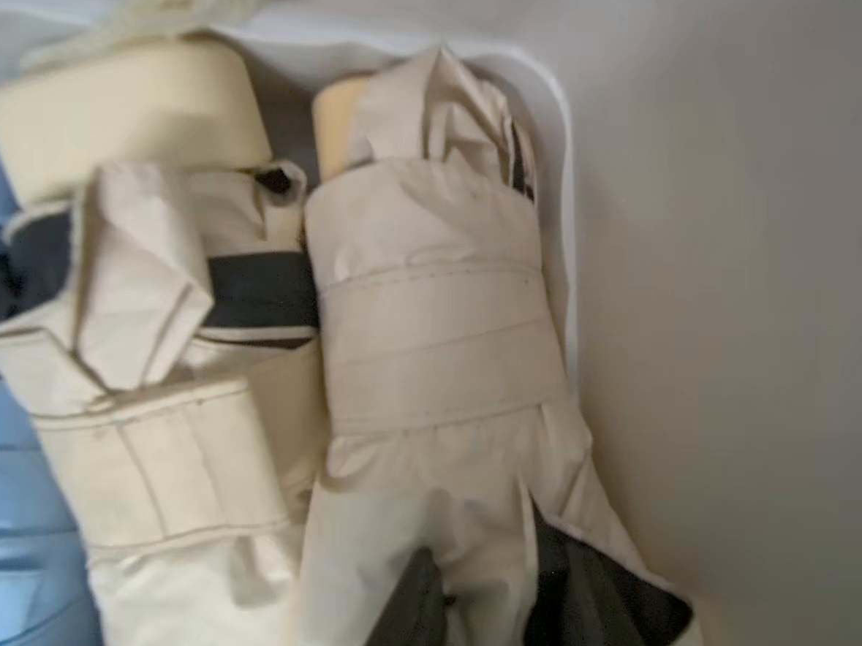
Query: Is the cream umbrella seen at x=431, y=324 leftward or rightward of the gripper? Answer in JSON.
Result: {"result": "left"}
Query: What's the remaining forward stroke to the cream umbrella seen at x=431, y=324, in centimetres? Answer in JSON.
Result: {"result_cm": 2.6}
Query: My camera shows the cream umbrella seen at x=431, y=324; should I move up or down in this frame to point straight at it? Answer in JSON.
Result: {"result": "up"}
